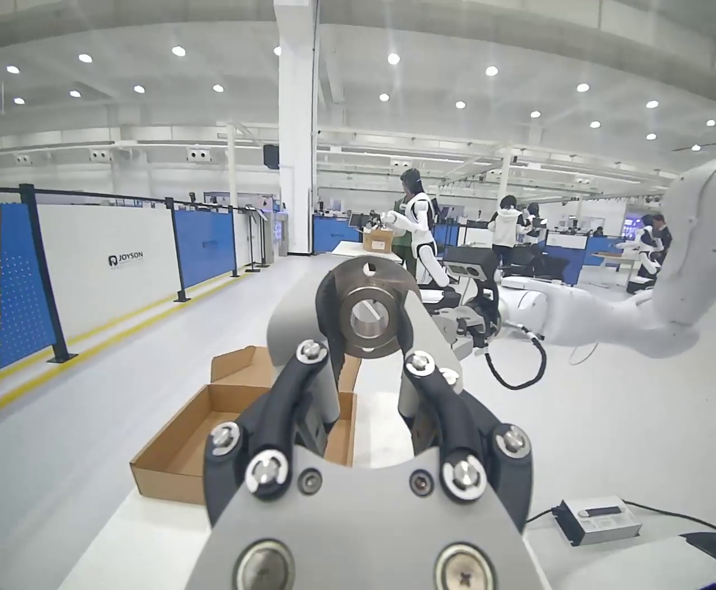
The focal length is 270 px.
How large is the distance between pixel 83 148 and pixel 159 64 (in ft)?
8.21

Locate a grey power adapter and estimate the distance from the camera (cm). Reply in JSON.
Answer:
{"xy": [602, 519], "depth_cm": 75.2}

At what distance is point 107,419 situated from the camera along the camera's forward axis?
1.26m

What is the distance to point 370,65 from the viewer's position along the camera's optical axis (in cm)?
402.5

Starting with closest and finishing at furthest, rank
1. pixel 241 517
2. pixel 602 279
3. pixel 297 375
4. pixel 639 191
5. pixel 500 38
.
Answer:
pixel 241 517, pixel 297 375, pixel 500 38, pixel 602 279, pixel 639 191

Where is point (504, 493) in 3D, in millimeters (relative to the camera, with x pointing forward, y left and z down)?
(61, -35, 47)

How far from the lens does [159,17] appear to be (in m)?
3.07

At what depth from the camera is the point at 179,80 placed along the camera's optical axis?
13.696 feet

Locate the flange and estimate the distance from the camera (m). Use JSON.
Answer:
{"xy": [367, 319], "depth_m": 0.136}

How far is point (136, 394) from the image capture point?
146.4 centimetres

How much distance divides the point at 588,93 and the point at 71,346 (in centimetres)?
722.3

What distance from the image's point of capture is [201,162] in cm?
503.9

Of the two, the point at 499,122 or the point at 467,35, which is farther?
the point at 499,122

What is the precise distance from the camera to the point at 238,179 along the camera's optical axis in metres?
5.17

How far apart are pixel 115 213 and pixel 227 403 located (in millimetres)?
2381

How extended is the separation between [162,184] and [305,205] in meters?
3.39

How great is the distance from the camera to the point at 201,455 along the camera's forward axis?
461 mm

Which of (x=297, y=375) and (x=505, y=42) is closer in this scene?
(x=297, y=375)

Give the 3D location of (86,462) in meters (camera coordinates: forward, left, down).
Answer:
(1.020, 1.121, 0.696)
